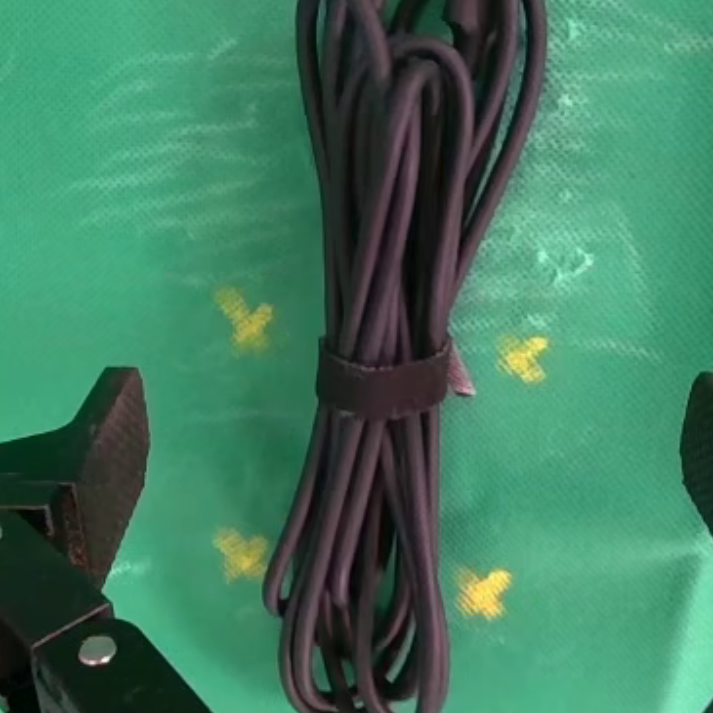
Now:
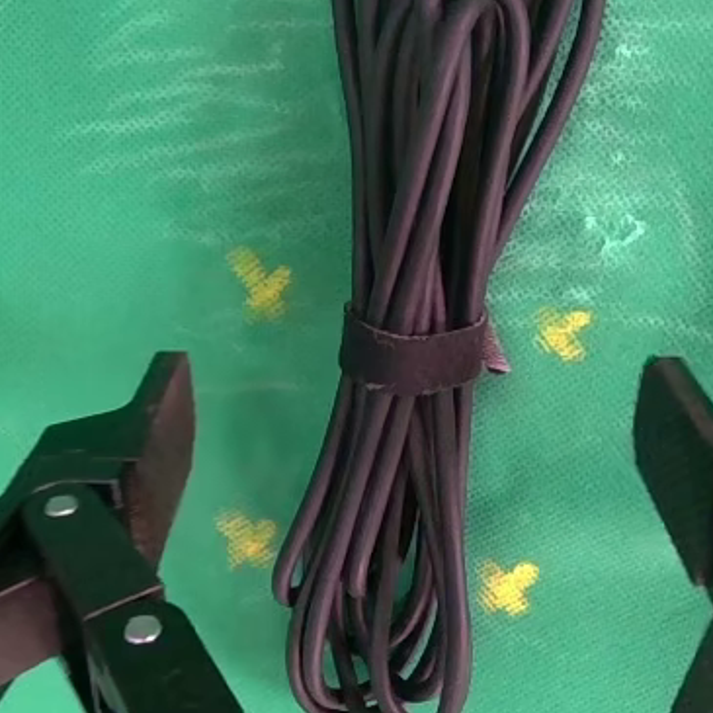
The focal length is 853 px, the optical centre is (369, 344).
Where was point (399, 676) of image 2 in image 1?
[385, 679]
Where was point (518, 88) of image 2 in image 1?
[466, 142]
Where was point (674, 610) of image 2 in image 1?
[639, 610]
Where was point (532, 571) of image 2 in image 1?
[505, 577]
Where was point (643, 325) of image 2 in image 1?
[597, 348]
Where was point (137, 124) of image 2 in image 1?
[128, 179]
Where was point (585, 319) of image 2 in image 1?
[543, 344]
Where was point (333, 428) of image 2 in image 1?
[312, 452]
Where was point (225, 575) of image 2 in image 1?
[222, 588]
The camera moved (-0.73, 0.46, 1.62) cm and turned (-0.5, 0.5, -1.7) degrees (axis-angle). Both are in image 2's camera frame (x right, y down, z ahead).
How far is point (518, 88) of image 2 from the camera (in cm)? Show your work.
In image 1: (466, 142)
Lens distortion: small
Without the rotation = (466, 142) rotated by (0.5, -0.5, 1.7) degrees = (465, 137)
Shift in x = 465 - 518 = -53 px
Pixels from centre = 465 - 369 = 96 px
Depth = (focal length * move right - pixels from centre * move ahead) / shift = (853 * (-0.73) - 96 * 1.62) / (-53) = (-622.69 - 155.52) / (-53) = -778.21 / (-53) = 14.7 cm
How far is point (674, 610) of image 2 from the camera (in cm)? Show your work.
In image 1: (639, 610)
Lens distortion: small
Without the rotation = (639, 610) rotated by (0.5, -0.5, 1.7) degrees = (622, 609)
Shift in x = 622 - 674 = -52 px
Pixels from centre = 622 - 369 = 253 px
Depth = (focal length * move right - pixels from centre * move ahead) / shift = (853 * (-0.73) - 253 * 1.62) / (-52) = (-622.69 - 409.86) / (-52) = -1032.55 / (-52) = 19.9 cm
